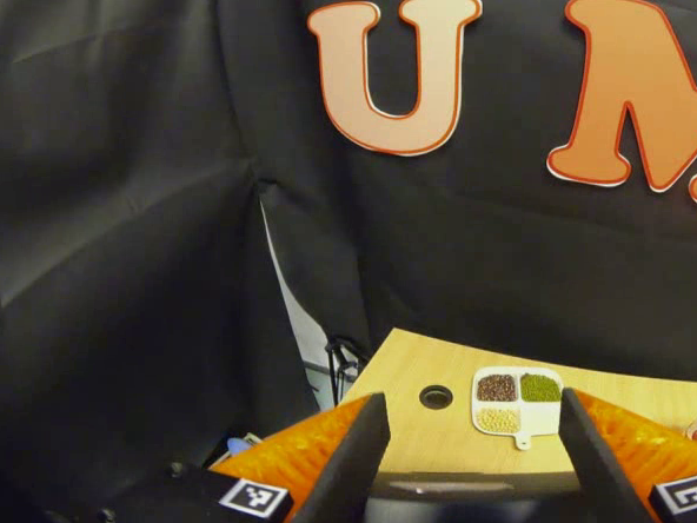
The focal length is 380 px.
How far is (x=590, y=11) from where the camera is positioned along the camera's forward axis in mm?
299

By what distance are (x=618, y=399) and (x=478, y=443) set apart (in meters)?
0.265

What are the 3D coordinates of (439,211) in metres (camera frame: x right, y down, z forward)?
(0.160, -0.101, 0.648)

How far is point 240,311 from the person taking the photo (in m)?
0.999

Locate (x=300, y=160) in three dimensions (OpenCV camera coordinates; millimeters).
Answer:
(-120, -258, 847)

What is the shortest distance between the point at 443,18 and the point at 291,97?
0.394 m

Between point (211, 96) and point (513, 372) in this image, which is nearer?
point (513, 372)

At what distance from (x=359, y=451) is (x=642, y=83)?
1.700 feet

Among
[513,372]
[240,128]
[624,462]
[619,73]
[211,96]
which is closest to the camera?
[624,462]

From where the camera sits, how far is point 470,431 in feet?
1.680

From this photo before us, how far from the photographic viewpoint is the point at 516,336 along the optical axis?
0.701 meters

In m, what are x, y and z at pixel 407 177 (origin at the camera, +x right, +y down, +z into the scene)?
(0.103, -0.171, 0.653)

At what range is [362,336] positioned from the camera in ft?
3.953

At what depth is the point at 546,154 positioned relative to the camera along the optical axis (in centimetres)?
46.2

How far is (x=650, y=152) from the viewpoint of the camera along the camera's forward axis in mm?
351

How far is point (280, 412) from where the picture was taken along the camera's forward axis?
1.264m

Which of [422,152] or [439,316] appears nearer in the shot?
[422,152]

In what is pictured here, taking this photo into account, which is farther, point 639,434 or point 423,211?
point 423,211

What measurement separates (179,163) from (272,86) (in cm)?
27.0

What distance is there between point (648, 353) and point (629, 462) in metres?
0.635

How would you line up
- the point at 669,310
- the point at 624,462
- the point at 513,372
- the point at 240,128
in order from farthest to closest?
the point at 240,128 → the point at 513,372 → the point at 669,310 → the point at 624,462

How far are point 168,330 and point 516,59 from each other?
0.877 m

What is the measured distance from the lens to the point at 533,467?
42.9 cm
